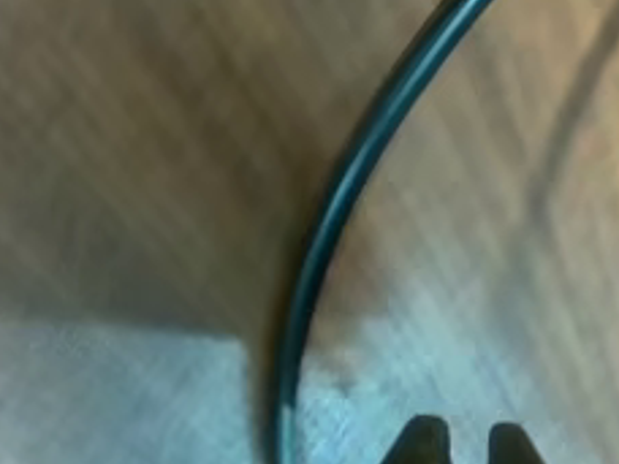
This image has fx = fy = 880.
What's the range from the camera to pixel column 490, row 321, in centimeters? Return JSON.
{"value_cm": 11.6}

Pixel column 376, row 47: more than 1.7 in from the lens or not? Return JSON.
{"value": true}

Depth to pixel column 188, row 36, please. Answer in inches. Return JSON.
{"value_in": 3.2}

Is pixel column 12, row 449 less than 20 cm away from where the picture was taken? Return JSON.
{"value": true}

